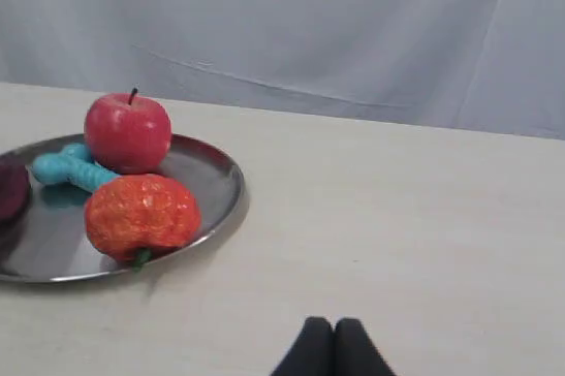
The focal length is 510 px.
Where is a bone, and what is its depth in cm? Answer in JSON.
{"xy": [72, 169], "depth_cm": 47.9}
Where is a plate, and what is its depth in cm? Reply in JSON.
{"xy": [214, 176], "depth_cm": 52.1}
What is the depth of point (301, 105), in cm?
108.2
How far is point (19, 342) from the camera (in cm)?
34.0
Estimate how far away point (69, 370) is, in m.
0.32
